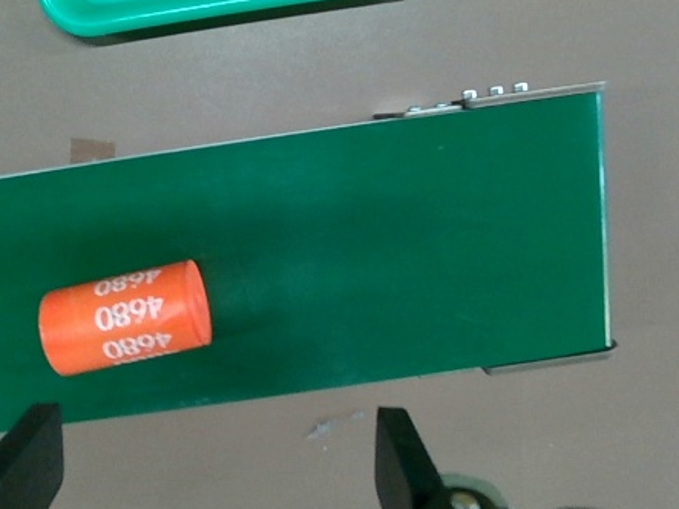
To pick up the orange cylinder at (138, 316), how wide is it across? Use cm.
Approximately 4.2 cm.

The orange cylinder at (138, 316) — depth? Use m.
Approximately 0.284 m.

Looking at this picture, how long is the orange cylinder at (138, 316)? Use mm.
Approximately 84 mm.

